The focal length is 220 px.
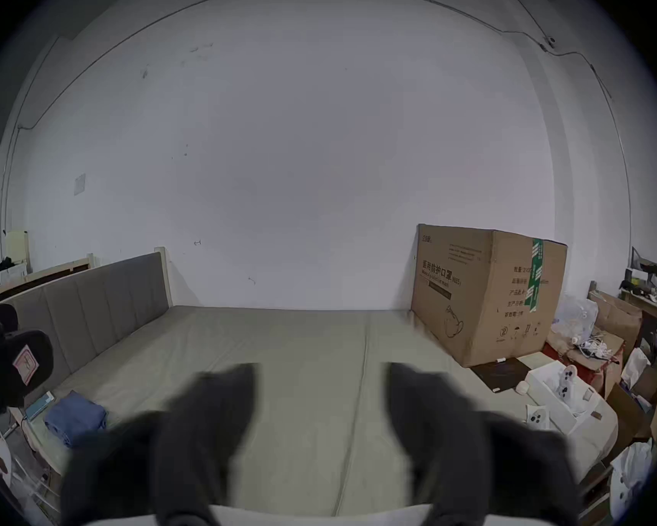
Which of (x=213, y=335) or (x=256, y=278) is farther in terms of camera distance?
(x=256, y=278)

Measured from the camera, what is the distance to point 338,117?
1022mm

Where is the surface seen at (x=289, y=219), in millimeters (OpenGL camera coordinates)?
(-202, 232, -1124)

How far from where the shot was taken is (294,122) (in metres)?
1.02

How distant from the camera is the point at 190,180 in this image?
3.434 feet

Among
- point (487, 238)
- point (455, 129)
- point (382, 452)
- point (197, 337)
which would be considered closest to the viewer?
point (382, 452)

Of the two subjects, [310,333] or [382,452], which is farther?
[310,333]

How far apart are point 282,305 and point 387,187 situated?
87.3cm

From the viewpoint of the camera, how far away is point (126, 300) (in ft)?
2.45

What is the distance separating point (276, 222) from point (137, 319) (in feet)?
3.00

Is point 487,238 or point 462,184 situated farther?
point 462,184

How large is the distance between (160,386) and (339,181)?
1.18m

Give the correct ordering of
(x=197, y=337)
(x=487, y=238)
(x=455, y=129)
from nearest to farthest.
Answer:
1. (x=487, y=238)
2. (x=197, y=337)
3. (x=455, y=129)

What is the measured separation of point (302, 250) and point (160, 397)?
0.93m

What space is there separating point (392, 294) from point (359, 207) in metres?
0.53

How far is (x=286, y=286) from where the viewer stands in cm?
118.5

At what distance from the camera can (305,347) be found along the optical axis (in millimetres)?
806

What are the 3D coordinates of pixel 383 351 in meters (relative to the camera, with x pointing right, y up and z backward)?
(0.214, -0.338, -0.778)

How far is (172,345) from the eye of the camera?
714 millimetres

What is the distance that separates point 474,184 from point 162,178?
1.92 metres

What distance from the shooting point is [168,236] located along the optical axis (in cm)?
109.4

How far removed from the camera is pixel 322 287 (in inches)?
47.05

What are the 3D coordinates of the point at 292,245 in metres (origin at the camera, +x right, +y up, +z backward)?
(-0.191, 0.095, -1.149)
